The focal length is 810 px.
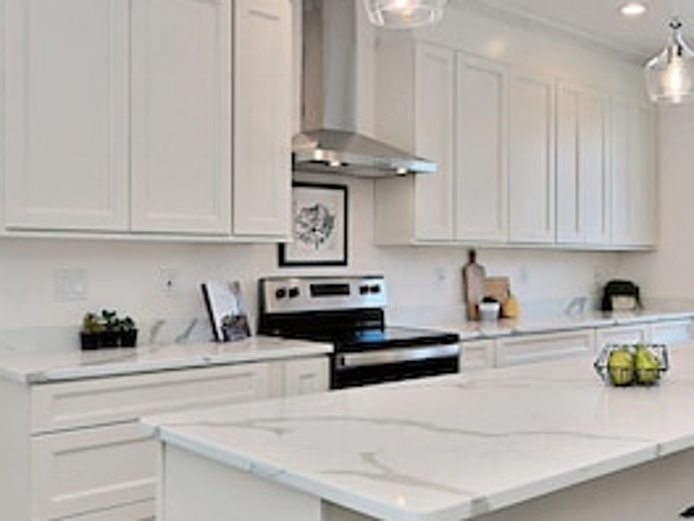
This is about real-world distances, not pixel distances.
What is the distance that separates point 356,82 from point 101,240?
5.16 ft

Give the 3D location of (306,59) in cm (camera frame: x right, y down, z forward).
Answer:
(-18, -101, 419)

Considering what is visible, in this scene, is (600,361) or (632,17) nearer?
(600,361)

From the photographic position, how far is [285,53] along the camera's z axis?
3.78m

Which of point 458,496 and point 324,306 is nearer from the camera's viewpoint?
point 458,496

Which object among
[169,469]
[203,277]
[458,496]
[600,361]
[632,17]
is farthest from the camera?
[632,17]

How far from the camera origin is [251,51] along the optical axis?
368 centimetres

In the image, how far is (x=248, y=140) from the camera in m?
3.67

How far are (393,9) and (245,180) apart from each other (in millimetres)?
1735

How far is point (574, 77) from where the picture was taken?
5.24 m

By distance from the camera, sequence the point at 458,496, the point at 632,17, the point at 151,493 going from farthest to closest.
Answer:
the point at 632,17, the point at 151,493, the point at 458,496

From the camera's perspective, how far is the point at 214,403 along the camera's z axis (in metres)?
3.14

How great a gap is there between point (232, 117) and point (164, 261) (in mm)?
718

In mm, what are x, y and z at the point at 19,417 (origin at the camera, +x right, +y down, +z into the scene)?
(-1097, 539, 2890)

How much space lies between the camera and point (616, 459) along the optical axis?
1489 millimetres

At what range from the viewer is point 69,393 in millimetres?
2874

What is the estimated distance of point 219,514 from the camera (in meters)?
1.69

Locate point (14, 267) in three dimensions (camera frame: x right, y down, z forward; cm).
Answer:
(-130, 3, 341)

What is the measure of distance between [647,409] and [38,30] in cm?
254

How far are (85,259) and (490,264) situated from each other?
8.56 feet

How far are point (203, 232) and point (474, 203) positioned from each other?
1777 mm

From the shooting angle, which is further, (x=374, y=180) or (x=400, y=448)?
(x=374, y=180)

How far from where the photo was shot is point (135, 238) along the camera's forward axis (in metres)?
3.38
